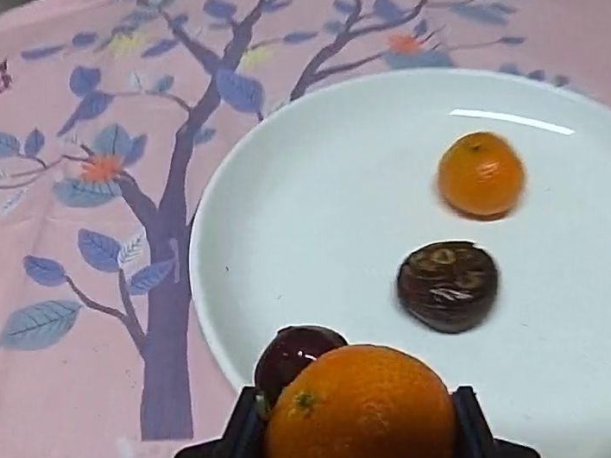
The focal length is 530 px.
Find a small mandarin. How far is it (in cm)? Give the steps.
Position in the image: (481, 175)
Endpoints: (475, 219), (487, 131)
Span in the image = √((487 - 475)² + (219 - 131)²) = 89 px
Real span ≈ 4.4 cm
Distance from the camera = focal length · real span / span in the image = 530 · 4.4 / 89 = 26.2 cm
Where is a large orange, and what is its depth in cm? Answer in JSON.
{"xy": [361, 453], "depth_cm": 9.6}
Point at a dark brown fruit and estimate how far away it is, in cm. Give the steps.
Position in the image: (447, 285)
Endpoints: (403, 262), (492, 306)
Span in the image = √((492 - 403)² + (306 - 262)²) = 99 px
Real span ≈ 4.0 cm
Distance from the camera = focal length · real span / span in the image = 530 · 4.0 / 99 = 21.4 cm
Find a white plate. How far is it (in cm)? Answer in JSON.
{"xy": [277, 257], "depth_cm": 23.8}
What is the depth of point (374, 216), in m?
0.26
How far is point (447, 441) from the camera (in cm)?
10.4
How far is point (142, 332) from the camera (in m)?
0.22
